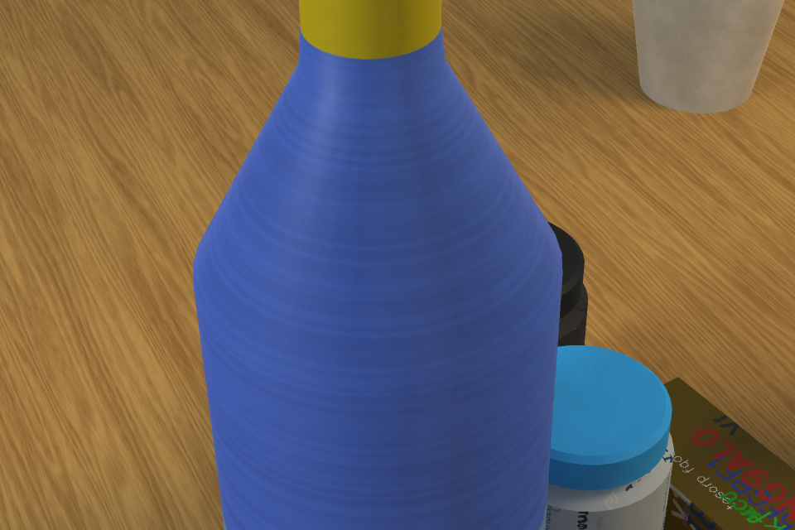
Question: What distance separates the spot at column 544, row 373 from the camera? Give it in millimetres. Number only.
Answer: 344

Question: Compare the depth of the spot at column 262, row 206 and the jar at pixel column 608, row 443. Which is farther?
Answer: jar at pixel column 608, row 443

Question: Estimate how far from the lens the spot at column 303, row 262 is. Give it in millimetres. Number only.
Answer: 312

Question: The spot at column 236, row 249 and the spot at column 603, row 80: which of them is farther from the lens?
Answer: spot at column 603, row 80

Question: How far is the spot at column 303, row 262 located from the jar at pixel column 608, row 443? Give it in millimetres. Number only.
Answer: 169

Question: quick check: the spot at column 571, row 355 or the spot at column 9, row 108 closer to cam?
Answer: spot at column 571, row 355

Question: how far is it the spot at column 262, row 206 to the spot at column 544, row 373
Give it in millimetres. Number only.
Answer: 79

